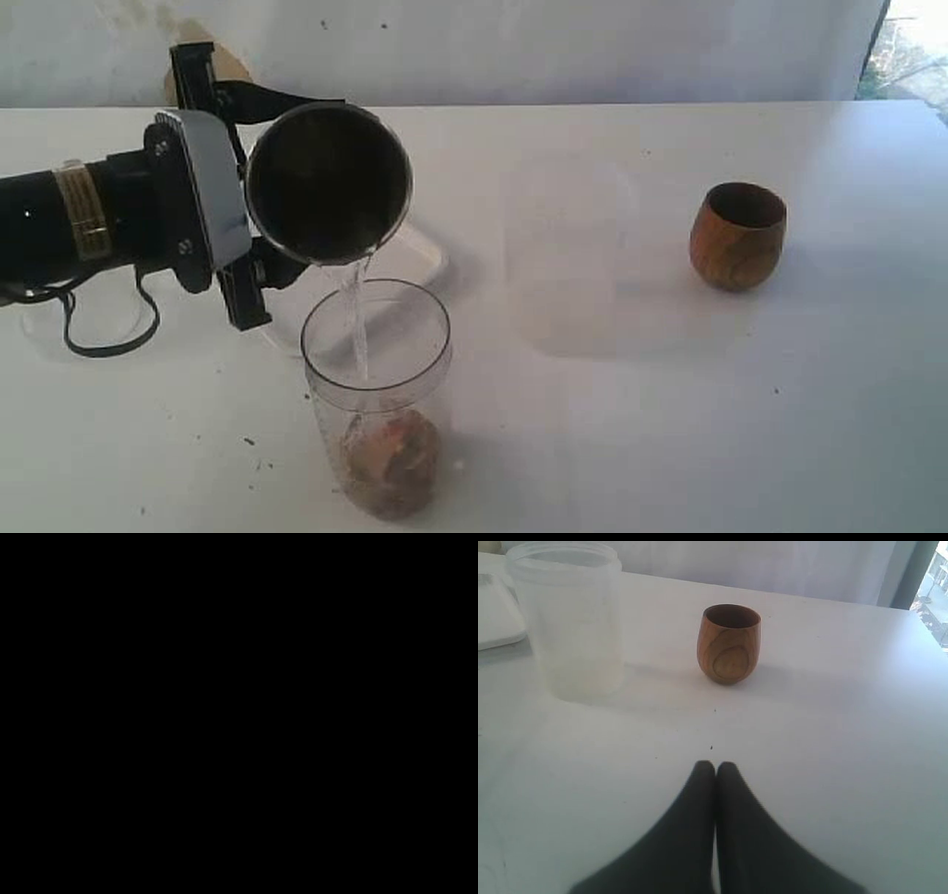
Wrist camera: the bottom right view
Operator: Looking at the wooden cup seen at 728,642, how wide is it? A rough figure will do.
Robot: 7 centimetres.
